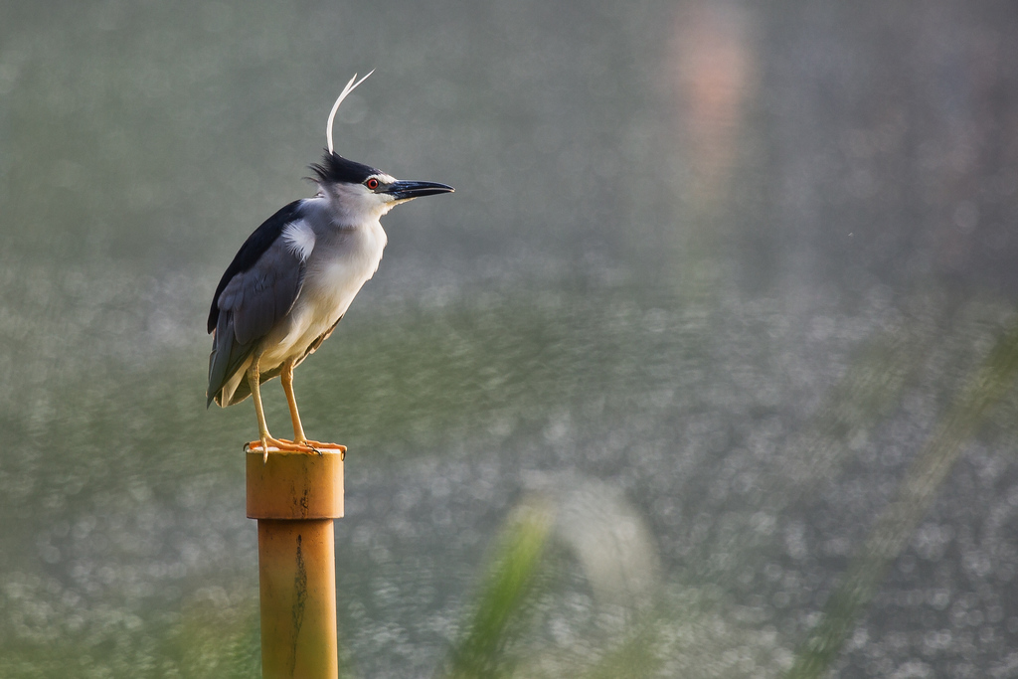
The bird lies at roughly 1.9 m from the camera.
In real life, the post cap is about 0.1 m long.
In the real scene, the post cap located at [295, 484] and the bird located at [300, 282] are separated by 0.5 m, point to point.
